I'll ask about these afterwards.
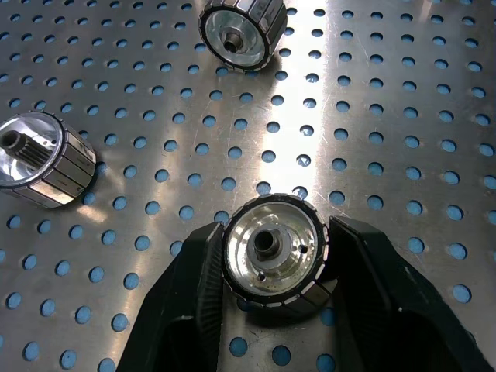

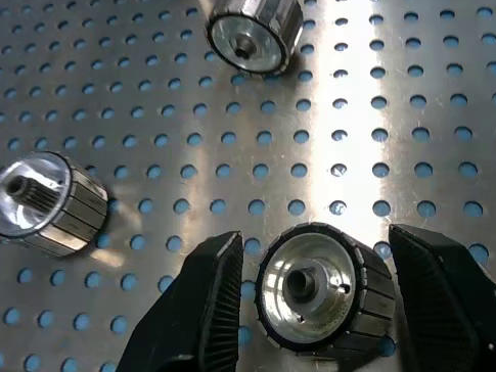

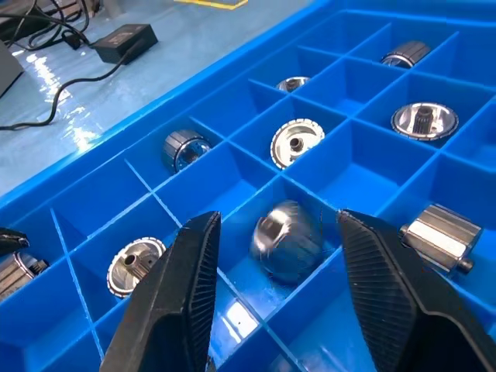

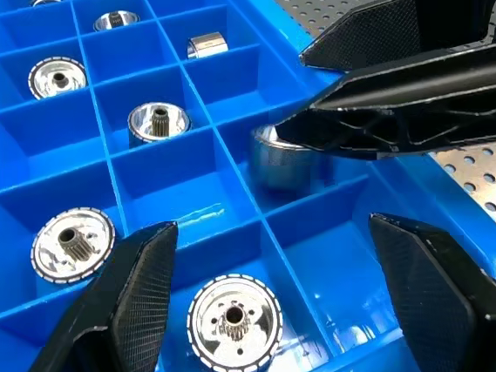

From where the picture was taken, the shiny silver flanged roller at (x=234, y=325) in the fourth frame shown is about thirteen centimetres away.
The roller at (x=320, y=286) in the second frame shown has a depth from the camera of ten centimetres.
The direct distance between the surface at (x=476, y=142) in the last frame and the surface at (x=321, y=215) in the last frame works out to eight centimetres.
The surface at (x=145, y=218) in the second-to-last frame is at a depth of eighteen centimetres.
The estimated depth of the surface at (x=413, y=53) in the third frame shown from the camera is twenty-one centimetres.
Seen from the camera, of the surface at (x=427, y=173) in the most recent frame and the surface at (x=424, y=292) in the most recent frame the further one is the surface at (x=427, y=173) in the most recent frame.
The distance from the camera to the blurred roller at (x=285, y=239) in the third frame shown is fourteen centimetres.
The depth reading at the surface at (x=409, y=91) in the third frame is nineteen centimetres.
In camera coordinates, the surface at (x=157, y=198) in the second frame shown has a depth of seventeen centimetres.
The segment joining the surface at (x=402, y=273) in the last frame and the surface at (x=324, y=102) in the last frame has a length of five centimetres.
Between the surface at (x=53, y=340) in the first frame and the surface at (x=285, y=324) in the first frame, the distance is nine centimetres.
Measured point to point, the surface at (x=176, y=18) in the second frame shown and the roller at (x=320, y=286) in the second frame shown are seventeen centimetres apart.
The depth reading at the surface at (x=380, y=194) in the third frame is eighteen centimetres.
